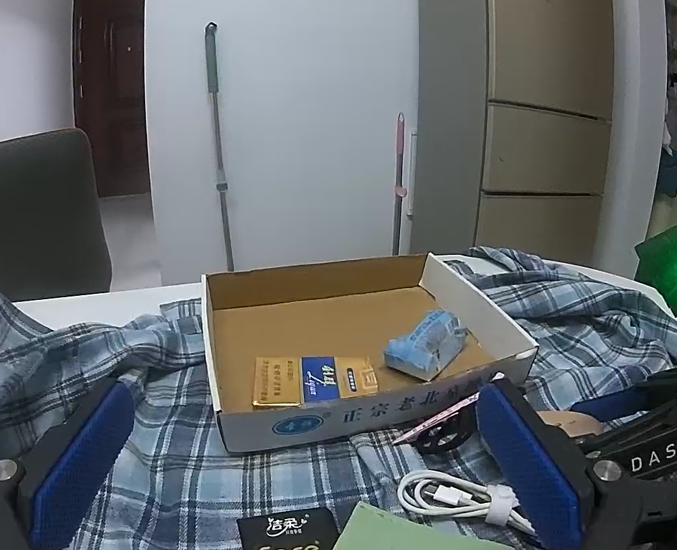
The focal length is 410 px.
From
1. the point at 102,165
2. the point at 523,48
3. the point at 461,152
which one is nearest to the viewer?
the point at 523,48

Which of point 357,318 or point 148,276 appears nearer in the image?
point 357,318

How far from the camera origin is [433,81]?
125.2 centimetres

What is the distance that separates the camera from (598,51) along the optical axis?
0.96 m

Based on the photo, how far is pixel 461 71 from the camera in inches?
42.34

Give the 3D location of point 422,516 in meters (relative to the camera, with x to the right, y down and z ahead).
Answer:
(0.050, 0.136, 0.202)

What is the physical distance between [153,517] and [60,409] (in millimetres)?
99

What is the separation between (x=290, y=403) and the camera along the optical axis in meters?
0.26

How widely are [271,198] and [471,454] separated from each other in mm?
1278

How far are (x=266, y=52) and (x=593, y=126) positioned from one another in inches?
42.82

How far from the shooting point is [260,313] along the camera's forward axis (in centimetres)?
39.3

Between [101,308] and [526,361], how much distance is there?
41.7 cm

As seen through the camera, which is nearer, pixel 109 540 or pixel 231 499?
pixel 109 540

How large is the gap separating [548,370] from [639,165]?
1.48 meters

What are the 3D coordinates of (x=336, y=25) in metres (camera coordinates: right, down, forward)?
(0.007, -0.847, 1.228)

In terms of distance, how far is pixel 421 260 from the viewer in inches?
17.53

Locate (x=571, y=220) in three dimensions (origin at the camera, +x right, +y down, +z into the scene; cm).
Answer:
(75.9, -16.7, 118.0)

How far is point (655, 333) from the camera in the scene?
338 mm

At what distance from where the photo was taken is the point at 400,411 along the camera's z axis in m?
0.27

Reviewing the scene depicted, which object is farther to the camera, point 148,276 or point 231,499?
point 148,276

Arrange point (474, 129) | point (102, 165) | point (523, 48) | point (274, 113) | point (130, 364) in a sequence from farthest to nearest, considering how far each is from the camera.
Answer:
point (102, 165), point (274, 113), point (474, 129), point (523, 48), point (130, 364)

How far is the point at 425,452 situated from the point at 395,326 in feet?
0.51

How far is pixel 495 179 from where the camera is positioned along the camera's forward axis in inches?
41.52
